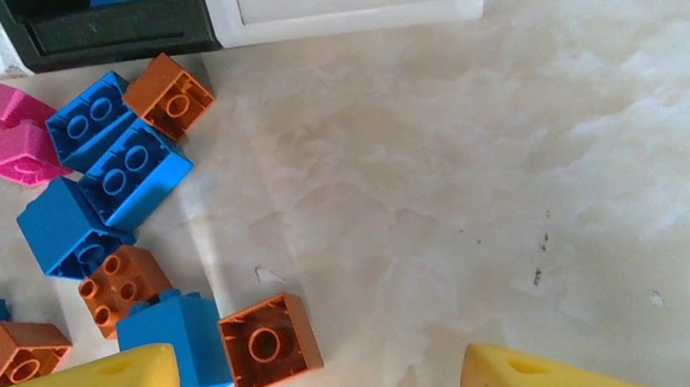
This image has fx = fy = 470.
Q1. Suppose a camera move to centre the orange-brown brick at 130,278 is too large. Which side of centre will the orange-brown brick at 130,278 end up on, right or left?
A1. right

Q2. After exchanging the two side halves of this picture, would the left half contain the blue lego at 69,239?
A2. no

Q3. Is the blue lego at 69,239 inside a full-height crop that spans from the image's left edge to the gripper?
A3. yes

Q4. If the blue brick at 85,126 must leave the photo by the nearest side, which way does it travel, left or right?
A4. left

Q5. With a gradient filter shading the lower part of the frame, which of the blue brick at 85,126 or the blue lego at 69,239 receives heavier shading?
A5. the blue lego

